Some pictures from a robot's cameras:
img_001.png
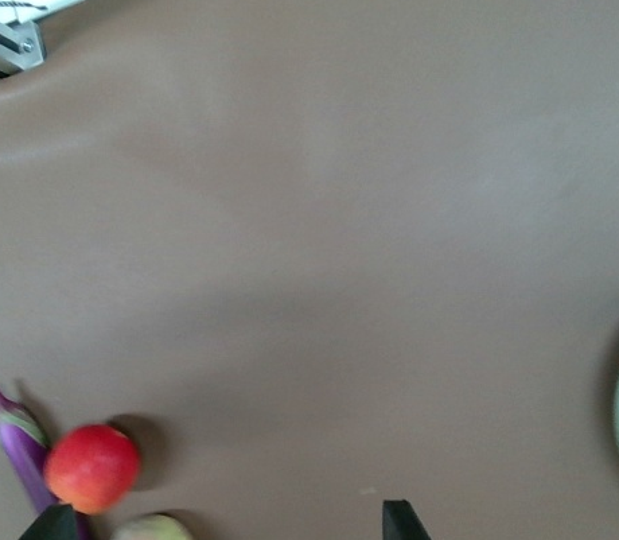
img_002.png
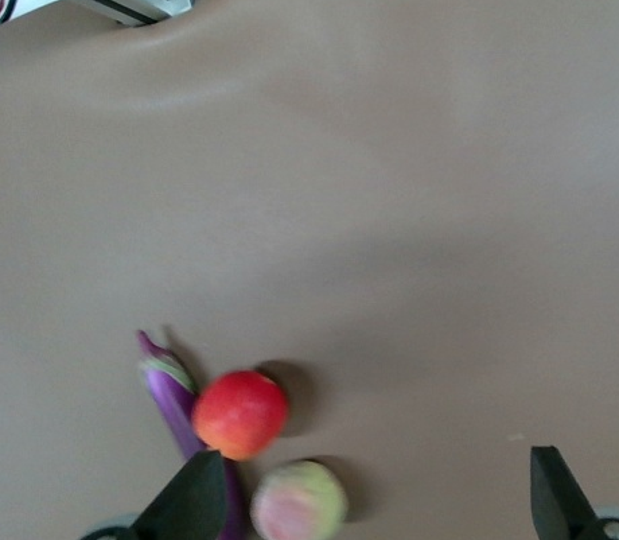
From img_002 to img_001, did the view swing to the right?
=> yes
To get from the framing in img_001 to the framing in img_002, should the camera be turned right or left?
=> left
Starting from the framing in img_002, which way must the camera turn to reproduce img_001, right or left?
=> right
